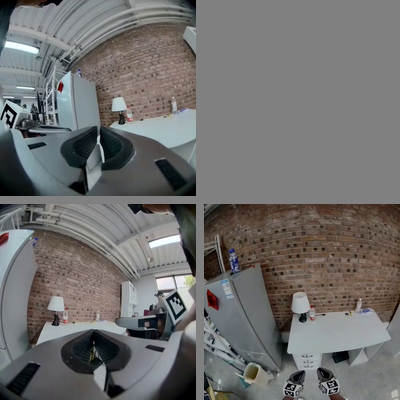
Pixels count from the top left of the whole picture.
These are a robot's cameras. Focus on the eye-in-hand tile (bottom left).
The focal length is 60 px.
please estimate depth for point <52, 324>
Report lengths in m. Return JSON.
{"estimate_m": 0.56}
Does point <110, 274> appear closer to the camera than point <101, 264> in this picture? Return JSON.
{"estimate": false}
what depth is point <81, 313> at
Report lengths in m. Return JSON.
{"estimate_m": 1.00}
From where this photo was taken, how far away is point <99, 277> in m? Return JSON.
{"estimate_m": 1.30}
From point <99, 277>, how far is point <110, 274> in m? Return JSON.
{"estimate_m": 0.45}
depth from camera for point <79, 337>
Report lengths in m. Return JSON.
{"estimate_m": 0.08}
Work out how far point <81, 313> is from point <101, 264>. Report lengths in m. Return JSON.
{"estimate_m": 1.29}
